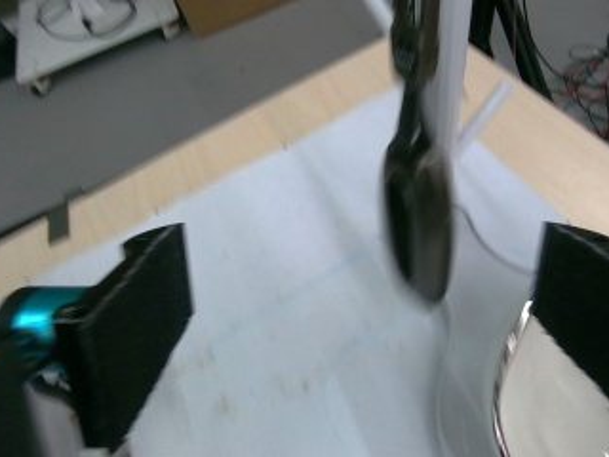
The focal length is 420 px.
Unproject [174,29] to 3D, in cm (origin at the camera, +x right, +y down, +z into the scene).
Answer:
(-54.6, -83.6, 174.7)

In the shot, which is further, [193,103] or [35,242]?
[193,103]

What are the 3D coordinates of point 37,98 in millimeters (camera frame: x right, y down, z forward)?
(-1109, -542, 1741)

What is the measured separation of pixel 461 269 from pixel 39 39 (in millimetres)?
2200

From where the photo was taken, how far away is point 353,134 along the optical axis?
371 millimetres

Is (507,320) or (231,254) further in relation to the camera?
(231,254)

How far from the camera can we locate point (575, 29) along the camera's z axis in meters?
1.287

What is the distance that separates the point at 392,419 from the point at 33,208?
149.9cm

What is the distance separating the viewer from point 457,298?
25.6 centimetres

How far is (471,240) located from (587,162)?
139 millimetres

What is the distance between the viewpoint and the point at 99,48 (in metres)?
1.710

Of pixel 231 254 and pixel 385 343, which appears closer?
pixel 385 343

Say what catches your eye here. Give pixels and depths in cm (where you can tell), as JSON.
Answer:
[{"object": "black spoon", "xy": [419, 229]}, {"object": "shiny metal bowl", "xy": [562, 408], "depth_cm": 21.2}]

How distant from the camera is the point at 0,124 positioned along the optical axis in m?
1.694

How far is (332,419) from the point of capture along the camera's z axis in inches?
9.88

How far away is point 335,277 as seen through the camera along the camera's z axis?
301mm

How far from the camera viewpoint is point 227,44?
1651 mm

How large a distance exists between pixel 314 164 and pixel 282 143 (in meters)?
0.058
